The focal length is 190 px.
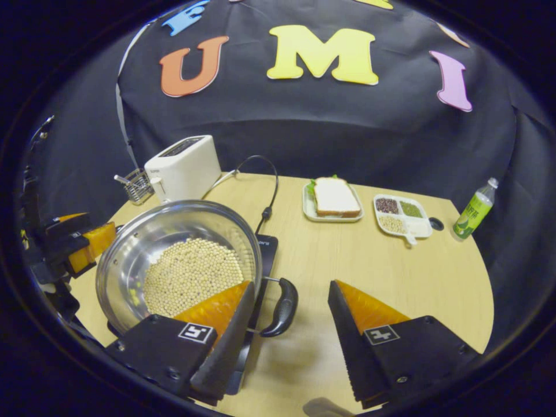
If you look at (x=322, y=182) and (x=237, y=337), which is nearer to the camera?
(x=237, y=337)

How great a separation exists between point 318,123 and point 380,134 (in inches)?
8.57

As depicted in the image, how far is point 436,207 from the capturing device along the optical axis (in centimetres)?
44.6

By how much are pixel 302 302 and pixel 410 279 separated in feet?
0.756

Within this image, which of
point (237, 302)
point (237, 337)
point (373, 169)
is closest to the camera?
point (237, 337)

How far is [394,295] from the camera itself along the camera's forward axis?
0.261 meters

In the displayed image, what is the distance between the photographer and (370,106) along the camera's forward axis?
1.511ft

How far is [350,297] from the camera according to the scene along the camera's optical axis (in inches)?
4.28

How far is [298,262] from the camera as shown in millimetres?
344

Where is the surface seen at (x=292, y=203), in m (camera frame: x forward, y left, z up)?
(0.484, -0.037, 0.015)

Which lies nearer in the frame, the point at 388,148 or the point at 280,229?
the point at 280,229

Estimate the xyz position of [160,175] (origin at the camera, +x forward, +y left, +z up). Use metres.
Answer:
(0.364, 0.276, 0.089)

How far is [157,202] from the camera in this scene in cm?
47.4

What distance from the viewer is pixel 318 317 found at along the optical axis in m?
0.249

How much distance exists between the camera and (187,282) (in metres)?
0.234

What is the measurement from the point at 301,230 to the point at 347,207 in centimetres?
12.3

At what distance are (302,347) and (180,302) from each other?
0.197 metres

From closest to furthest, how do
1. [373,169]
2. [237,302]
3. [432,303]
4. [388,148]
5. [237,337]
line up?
[237,337] → [237,302] → [432,303] → [388,148] → [373,169]

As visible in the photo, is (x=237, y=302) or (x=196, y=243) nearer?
(x=237, y=302)

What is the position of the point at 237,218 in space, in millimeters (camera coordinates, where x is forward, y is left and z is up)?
(253, 56, -16)

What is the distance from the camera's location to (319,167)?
0.650 meters

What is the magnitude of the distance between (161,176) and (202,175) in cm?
13.8

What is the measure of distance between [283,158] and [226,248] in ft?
1.573
